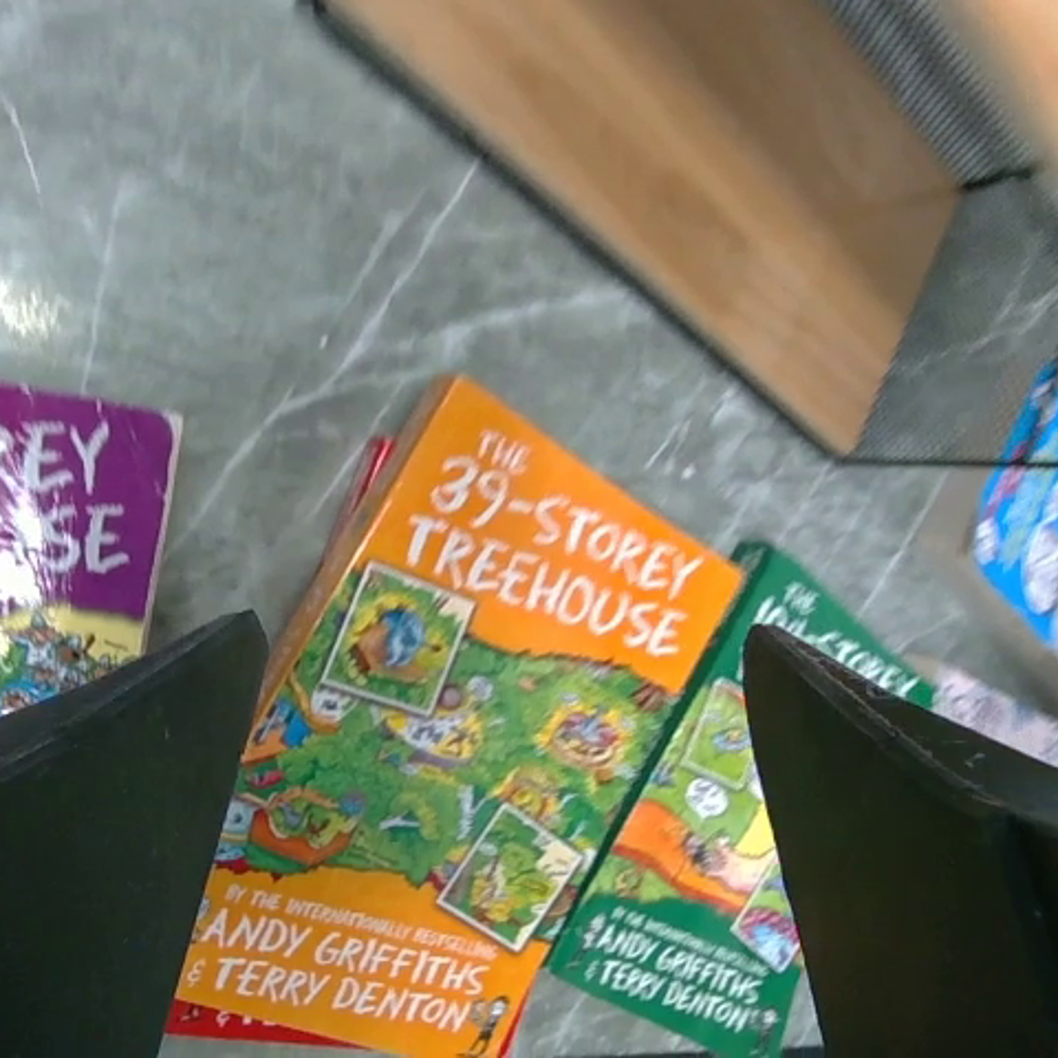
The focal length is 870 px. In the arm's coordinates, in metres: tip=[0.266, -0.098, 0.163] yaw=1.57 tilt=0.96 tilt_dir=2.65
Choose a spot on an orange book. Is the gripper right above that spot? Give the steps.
Orange book: at (481, 750)
Spot straight below the gripper: (250, 557)
Error right in the picture ~ 0.062 m
Error up in the picture ~ -0.062 m
Picture right, in the arm's axes = (cos(yaw), sin(yaw)) = (cos(1.57), sin(1.57)) = (0.001, 1.000)
Picture up, in the arm's axes = (-sin(yaw), cos(yaw)) = (-1.000, 0.001)
Move = error right * picture right + error up * picture up = 0.062 * (0.001, 1.000) + (-0.062) * (-1.000, 0.001) = (0.062, 0.062) m
New position = tip + move = (0.266, -0.098) + (0.062, 0.062) = (0.328, -0.036) m
Length of the move = sqrt(0.062**2 + 0.062**2) = 0.088 m
Lined up (within 0.02 m)? 0.088 >= 0.02, so no
